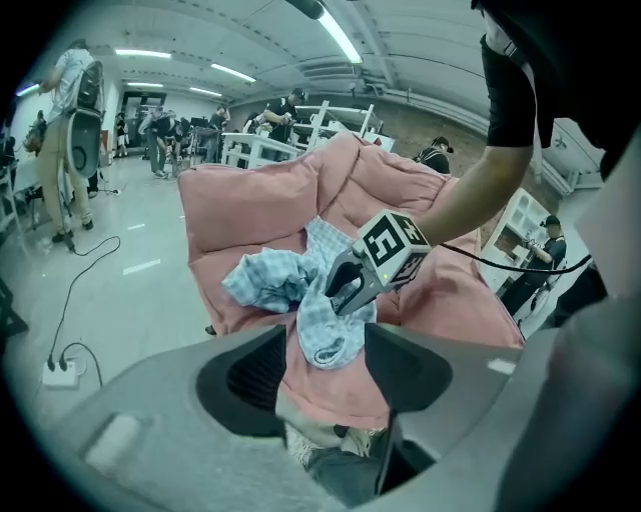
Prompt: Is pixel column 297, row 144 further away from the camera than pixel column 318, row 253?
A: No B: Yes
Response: B: Yes

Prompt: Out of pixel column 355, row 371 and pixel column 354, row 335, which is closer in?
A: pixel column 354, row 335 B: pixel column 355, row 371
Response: B: pixel column 355, row 371

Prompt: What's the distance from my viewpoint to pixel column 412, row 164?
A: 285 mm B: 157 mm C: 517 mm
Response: C: 517 mm

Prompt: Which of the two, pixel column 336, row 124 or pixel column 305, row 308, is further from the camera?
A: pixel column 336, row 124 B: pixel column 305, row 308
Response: A: pixel column 336, row 124

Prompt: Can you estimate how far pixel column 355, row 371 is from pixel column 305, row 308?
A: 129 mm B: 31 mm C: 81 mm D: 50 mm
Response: A: 129 mm

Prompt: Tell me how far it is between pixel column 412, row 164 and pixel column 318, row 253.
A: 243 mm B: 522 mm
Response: B: 522 mm

